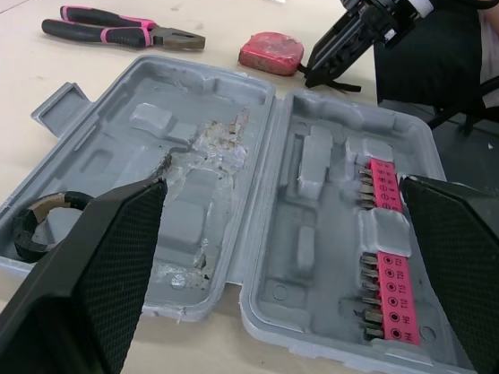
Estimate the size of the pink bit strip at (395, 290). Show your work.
True size ~ 4.4 cm
Endpoints: (391, 254), (402, 341)
Apparent size = sqrt((402 - 391)**2 + (341 - 254)**2) = 88 px
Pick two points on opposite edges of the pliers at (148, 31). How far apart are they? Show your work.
True size ~ 15.4 cm
Endpoints: (46, 19), (205, 39)
Apparent size = sqrt((205 - 46)**2 + (39 - 19)**2) = 160 px
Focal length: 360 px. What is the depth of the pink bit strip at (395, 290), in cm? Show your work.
Distance from the camera = focal length * true size / apparent size = 360 * 4.4 / 88 = 18.0 cm
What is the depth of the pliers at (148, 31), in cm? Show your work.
Distance from the camera = focal length * true size / apparent size = 360 * 15.4 / 160 = 34.6 cm
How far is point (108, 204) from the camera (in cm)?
7.4
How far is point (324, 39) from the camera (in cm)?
33.0
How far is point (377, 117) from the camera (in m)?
0.288
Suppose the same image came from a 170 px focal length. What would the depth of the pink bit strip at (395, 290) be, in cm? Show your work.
Distance from the camera = focal length * true size / apparent size = 170 * 4.4 / 88 = 8.5 cm
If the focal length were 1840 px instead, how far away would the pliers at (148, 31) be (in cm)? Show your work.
Distance from the camera = focal length * true size / apparent size = 1840 * 15.4 / 160 = 177.1 cm
